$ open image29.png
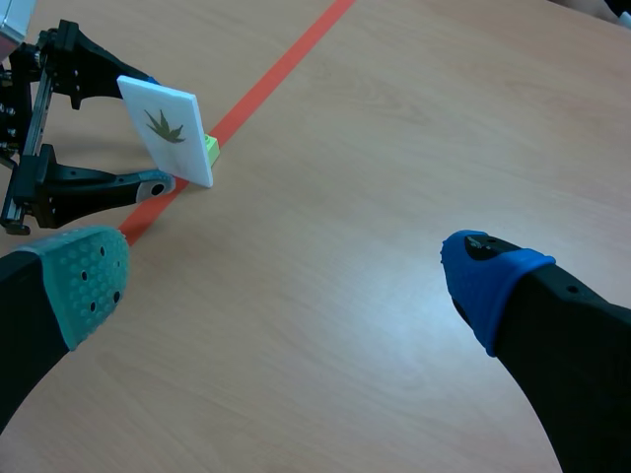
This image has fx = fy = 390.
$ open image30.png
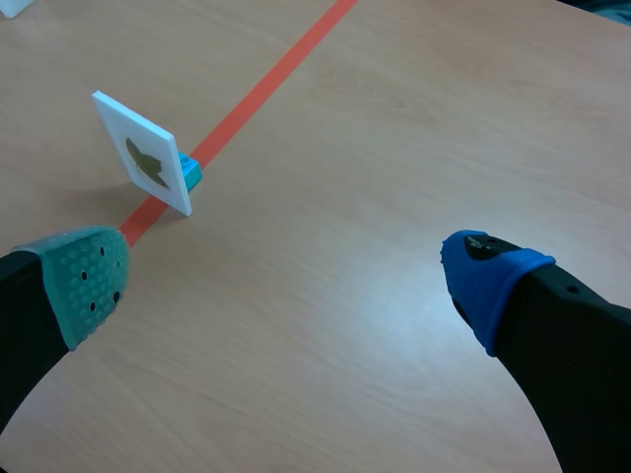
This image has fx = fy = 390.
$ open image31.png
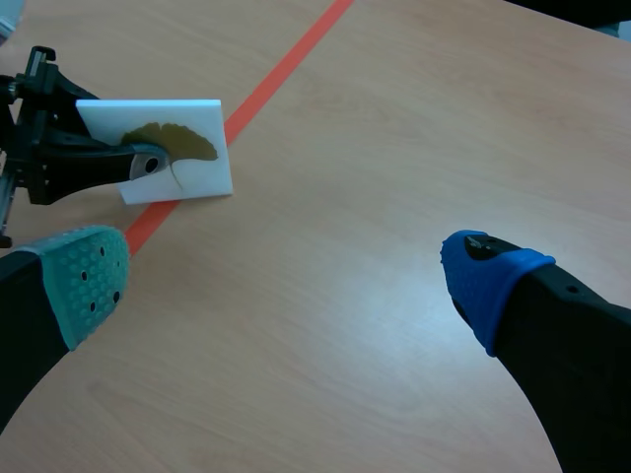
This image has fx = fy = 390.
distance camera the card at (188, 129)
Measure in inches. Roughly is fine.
11 in.
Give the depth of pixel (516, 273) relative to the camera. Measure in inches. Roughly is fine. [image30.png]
3 in.
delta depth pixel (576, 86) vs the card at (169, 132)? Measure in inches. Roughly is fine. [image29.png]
5 in.
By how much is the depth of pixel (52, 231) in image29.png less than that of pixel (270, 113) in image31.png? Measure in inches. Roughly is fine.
3 in.
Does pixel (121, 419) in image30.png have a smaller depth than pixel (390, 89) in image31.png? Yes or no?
Yes.
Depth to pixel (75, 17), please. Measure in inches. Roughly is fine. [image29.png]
17 in.
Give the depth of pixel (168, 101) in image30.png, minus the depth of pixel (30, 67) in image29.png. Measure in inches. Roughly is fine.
5 in.
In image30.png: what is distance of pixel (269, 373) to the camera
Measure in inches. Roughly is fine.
10 in.
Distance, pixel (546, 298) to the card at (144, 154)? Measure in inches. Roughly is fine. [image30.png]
11 in.
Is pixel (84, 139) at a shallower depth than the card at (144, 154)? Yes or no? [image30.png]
No.
